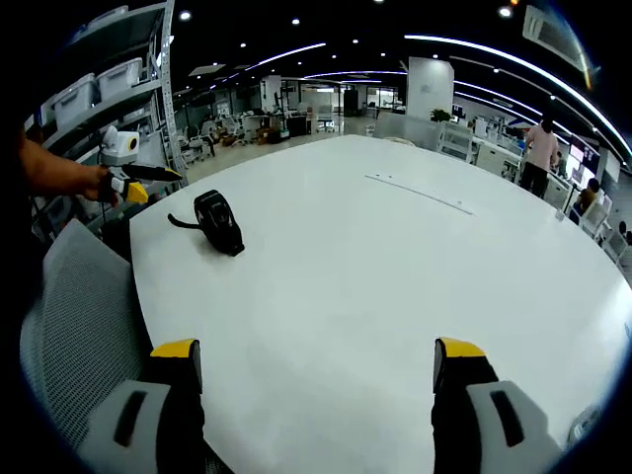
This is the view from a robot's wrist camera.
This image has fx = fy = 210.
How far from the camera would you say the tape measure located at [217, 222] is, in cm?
28.2 centimetres

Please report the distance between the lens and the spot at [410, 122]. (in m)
1.010 metres

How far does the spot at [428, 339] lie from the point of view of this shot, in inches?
7.4 inches

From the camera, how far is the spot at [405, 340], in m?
0.190 metres

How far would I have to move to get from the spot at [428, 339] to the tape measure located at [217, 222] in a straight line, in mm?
314 millimetres

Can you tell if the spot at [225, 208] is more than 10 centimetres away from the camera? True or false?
True

